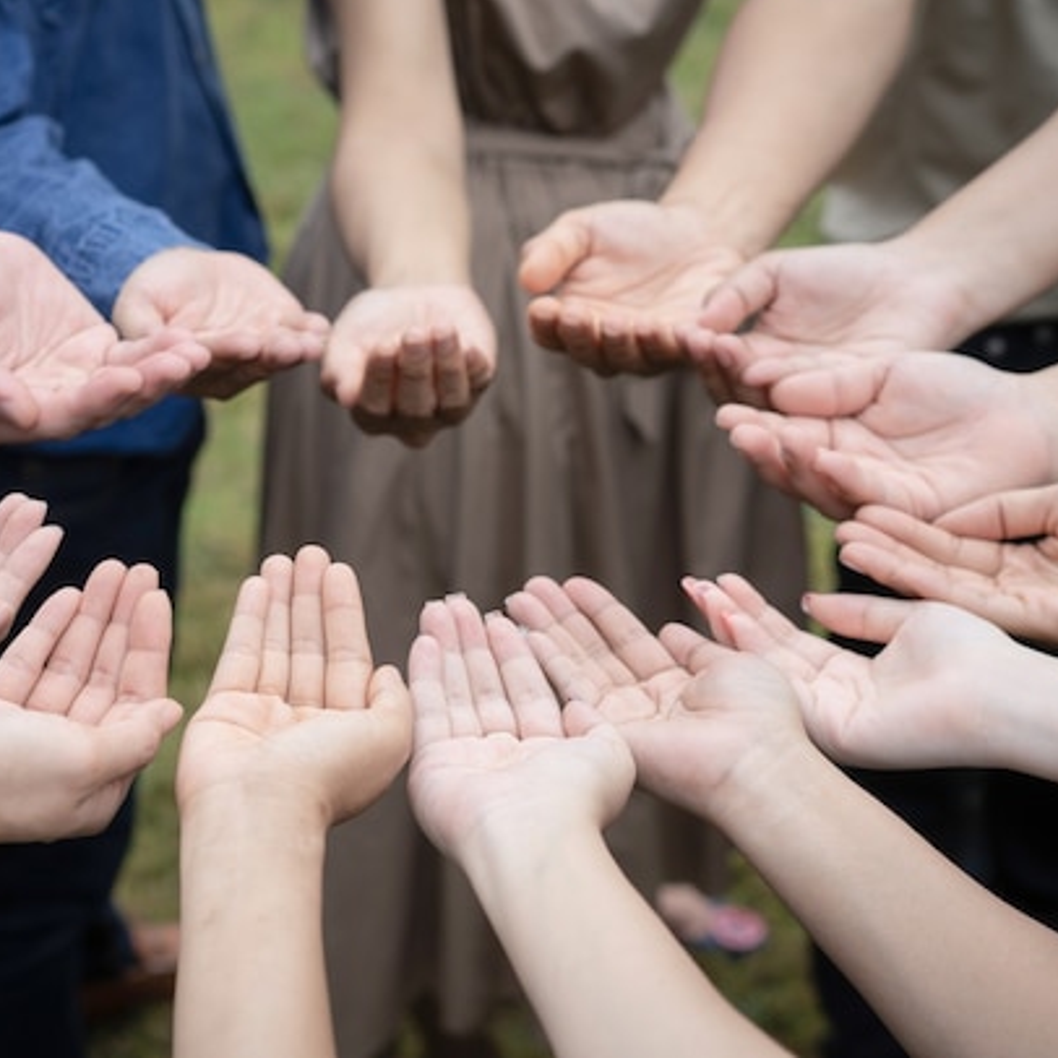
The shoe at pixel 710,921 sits 2.5 meters from the camera.
